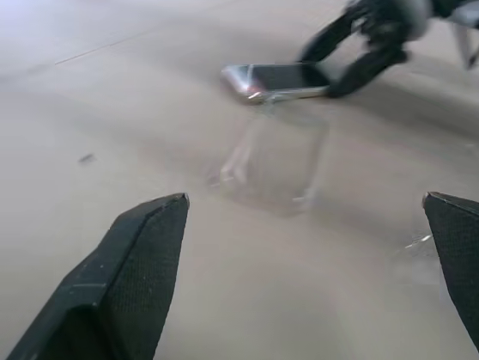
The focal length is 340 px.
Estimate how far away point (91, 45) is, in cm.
30.5
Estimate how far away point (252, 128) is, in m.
0.262
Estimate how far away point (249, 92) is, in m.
0.288
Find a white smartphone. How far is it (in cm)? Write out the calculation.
Pixel: (256, 82)
Edges: (229, 84), (330, 82)
Size in pixels = √((330 − 229)² + (84 − 82)²) = 101 px
Physical size ≈ 9.5 cm
Depth = focal length × physical size ÷ size in pixels = 340 × 9.5 ÷ 101 = 32.0 cm
